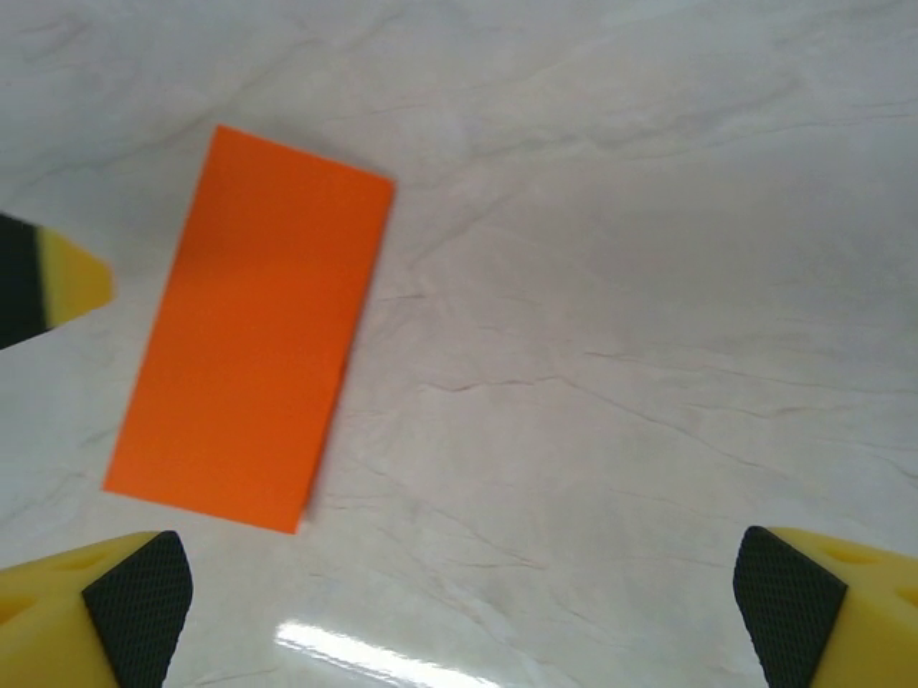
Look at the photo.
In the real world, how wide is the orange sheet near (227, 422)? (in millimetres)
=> approx. 94 millimetres
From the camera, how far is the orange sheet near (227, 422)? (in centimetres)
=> approx. 28.1 centimetres
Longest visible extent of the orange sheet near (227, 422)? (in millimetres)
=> approx. 190 millimetres
